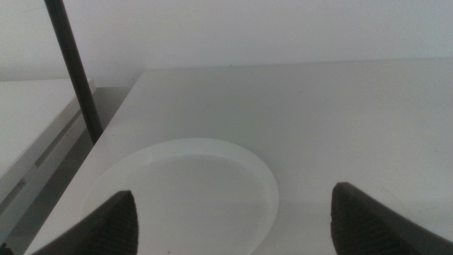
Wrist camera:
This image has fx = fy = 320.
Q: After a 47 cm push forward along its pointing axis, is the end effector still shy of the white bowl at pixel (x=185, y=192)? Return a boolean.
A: false
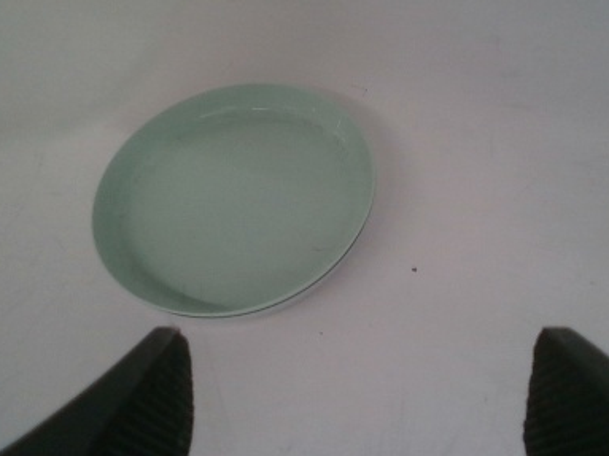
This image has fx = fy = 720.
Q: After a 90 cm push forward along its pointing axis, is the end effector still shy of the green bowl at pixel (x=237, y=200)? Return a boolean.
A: false
